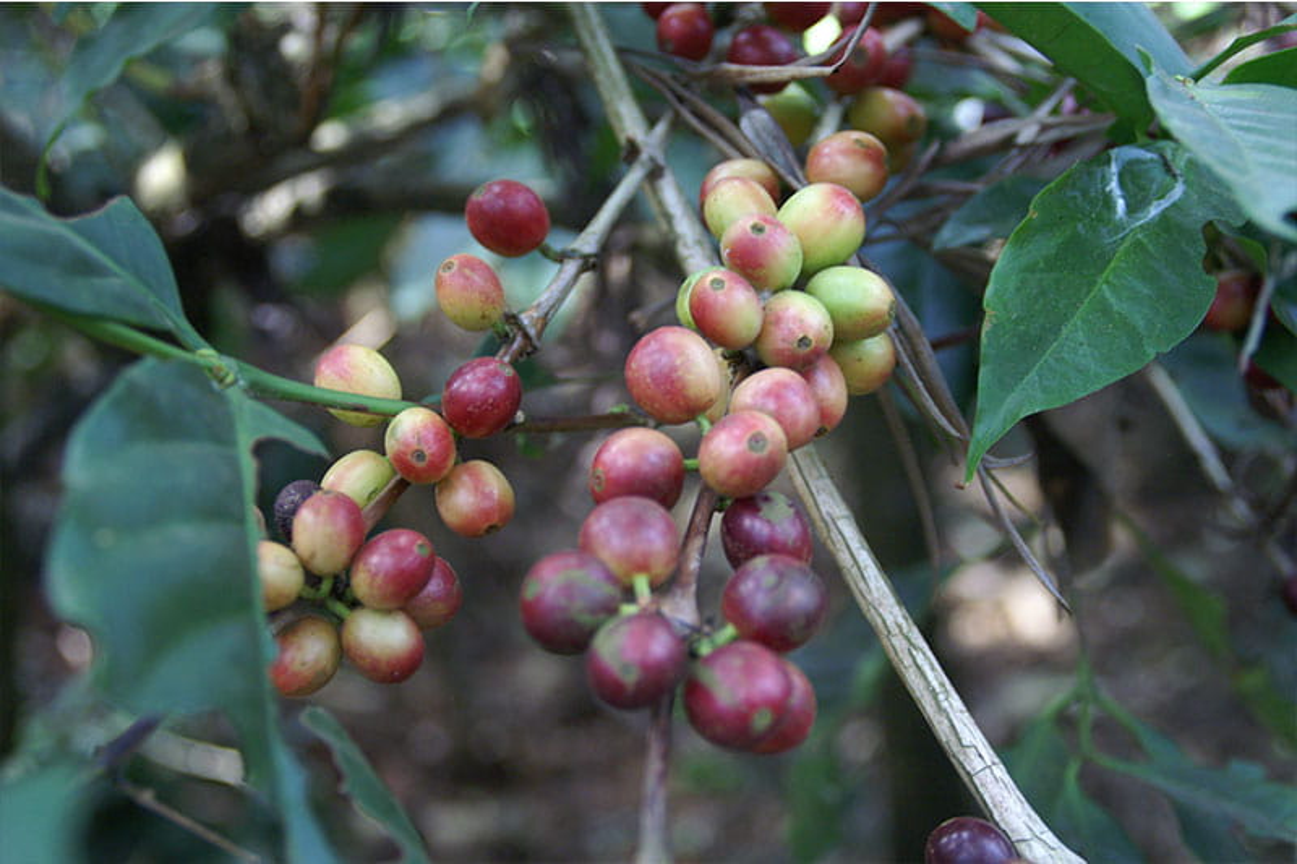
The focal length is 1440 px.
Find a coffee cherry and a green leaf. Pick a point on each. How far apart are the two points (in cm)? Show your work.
Coffee cherry: at (736, 694), depth ≈ 18.5 cm
Green leaf: at (1095, 282), depth ≈ 24.5 cm
Gap in the image plane ≈ 8.8 cm
Depth gap = 24.5 - 18.5 = 6.0 cm
Straight-line distance = sqrt(gap in the image plane^2 + depth gap^2) = sqrt(8.8^2 + 6.0^2) = 10.7 cm
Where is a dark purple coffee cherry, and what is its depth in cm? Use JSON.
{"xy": [568, 600], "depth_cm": 19.2}
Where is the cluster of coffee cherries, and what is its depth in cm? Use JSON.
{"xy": [414, 453], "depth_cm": 22.6}
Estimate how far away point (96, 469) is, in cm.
18.5
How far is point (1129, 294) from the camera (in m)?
0.244
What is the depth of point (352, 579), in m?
0.220
